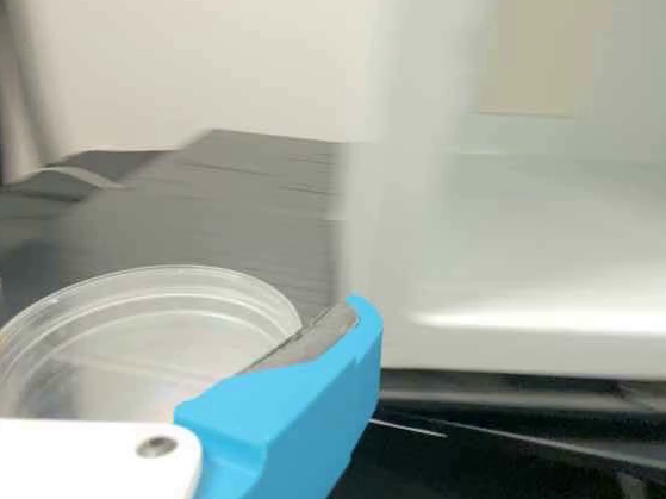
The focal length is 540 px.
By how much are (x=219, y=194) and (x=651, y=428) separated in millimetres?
490

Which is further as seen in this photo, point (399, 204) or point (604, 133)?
point (604, 133)

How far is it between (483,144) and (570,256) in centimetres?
18.0

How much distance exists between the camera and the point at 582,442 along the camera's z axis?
13.24 inches

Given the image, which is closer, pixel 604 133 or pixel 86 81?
pixel 604 133

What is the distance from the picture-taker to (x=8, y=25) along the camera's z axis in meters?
1.02

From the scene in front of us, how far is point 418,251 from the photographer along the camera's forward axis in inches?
10.81

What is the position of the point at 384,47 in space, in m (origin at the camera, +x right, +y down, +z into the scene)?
(0.021, -0.084, 0.226)

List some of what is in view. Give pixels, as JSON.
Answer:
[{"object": "petri dish", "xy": [142, 349]}]

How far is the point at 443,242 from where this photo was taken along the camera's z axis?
1.271 feet

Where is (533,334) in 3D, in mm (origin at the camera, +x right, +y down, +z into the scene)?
(113, 48, 305)

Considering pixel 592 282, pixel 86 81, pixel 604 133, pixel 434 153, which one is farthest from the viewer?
pixel 86 81

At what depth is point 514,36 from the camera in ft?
1.51

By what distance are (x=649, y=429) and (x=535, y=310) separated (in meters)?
0.12

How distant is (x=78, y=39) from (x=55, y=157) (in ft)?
0.89

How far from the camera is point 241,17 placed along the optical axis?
912mm

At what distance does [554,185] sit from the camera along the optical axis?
48.4 cm

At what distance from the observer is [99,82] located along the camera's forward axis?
104.4cm
